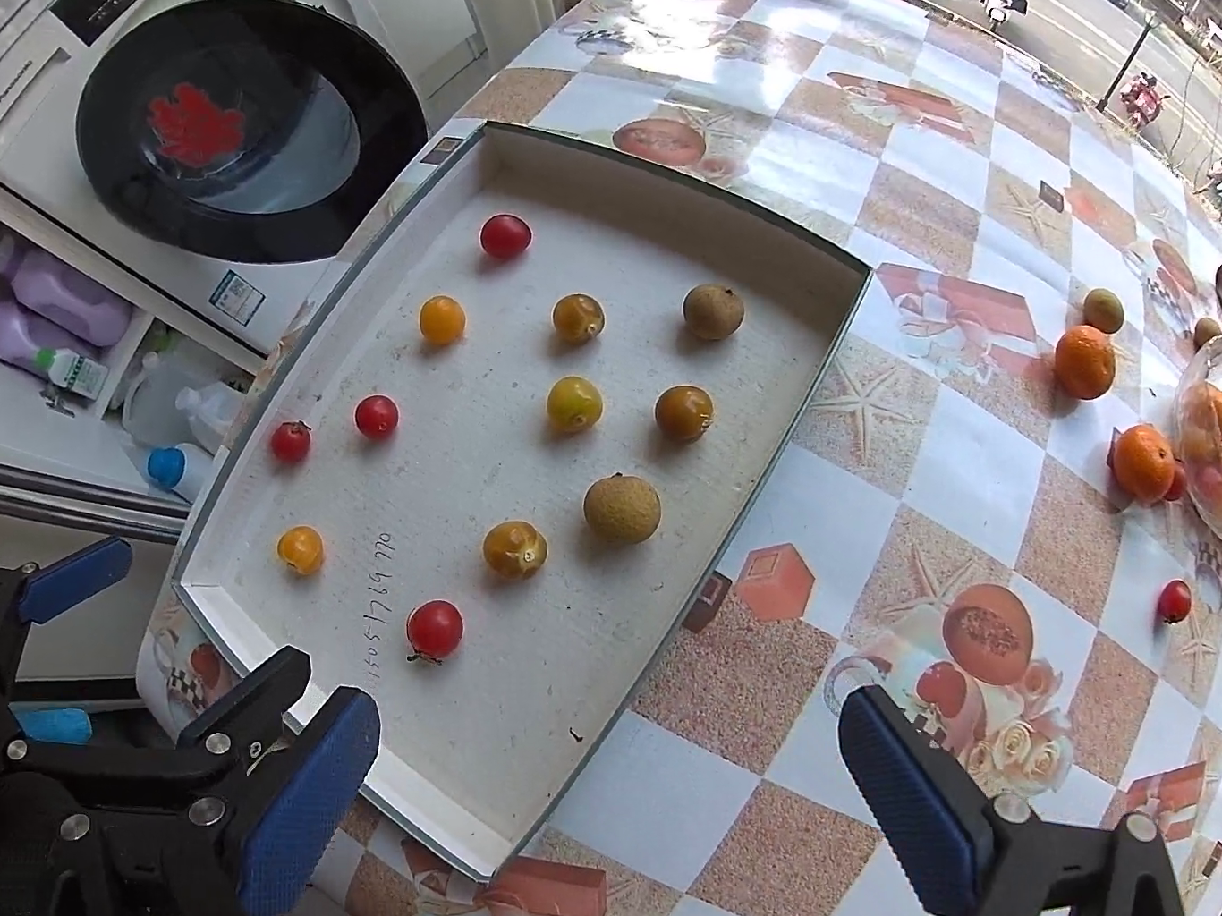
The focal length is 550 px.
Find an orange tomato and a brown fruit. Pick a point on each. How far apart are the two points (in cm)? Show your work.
Orange tomato: pixel (515, 549), depth ~ 20.3 cm
Brown fruit: pixel (623, 507), depth ~ 19.5 cm
Offset in the image plane ~ 4.2 cm
Depth offset = 20.3 - 19.5 = 0.8 cm
Total distance = sqrt(offset in the image plane**2 + depth offset**2) = sqrt(4.2**2 + 0.8**2) = 4.3 cm
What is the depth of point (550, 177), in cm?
24.3
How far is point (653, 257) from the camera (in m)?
0.234
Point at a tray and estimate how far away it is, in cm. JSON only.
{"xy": [666, 192], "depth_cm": 21.8}
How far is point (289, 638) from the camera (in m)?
0.231
